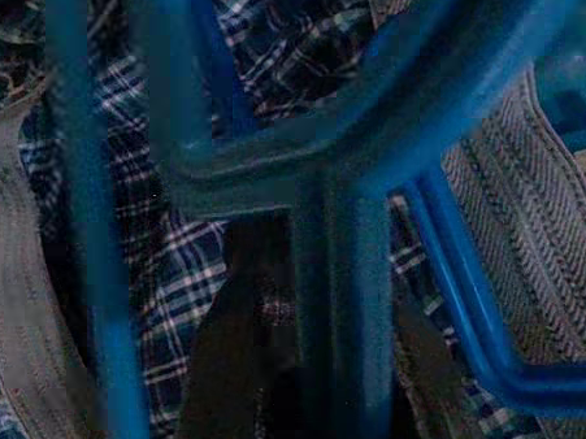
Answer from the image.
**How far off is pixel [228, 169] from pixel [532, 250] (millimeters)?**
~104 millimeters

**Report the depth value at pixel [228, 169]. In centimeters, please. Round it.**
6 centimeters.

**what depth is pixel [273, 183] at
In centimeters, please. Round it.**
6 centimeters from the camera.

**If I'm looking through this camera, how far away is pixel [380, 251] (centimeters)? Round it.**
That's 6 centimeters.

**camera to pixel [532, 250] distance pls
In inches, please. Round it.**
The camera is 6 inches from pixel [532, 250].

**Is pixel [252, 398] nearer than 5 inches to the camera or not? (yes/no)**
Yes

